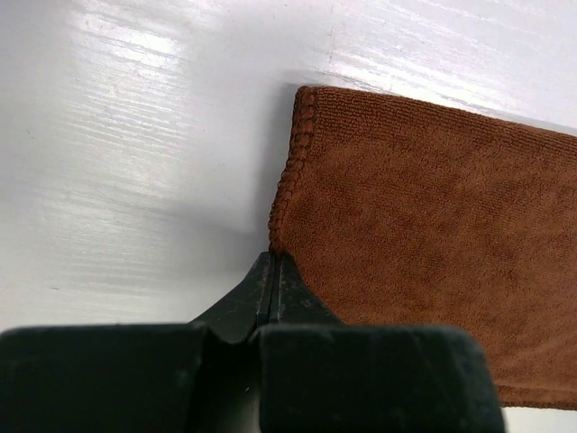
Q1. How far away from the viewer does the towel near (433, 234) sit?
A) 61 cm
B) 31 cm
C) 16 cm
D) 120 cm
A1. C

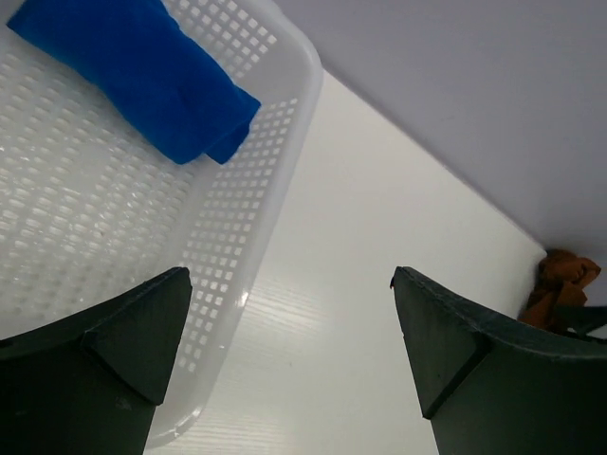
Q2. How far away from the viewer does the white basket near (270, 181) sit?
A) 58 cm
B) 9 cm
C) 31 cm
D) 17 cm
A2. C

